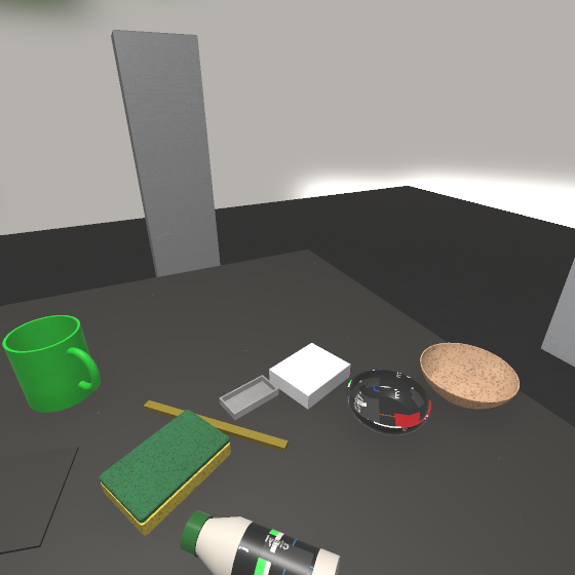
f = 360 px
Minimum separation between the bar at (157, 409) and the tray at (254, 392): 1.1 cm
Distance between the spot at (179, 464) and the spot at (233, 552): 11.0 cm
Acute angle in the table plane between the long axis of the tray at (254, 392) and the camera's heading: 50 deg
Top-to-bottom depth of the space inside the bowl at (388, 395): 2.8 cm
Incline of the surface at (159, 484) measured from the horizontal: 0 deg
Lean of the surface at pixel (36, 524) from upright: 90 deg
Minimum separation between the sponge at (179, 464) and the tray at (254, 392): 3.5 cm
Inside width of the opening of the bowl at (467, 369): 11.3 cm
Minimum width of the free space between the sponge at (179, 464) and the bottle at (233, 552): 3.5 cm
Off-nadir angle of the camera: 63 deg
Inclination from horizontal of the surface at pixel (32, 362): 90 deg
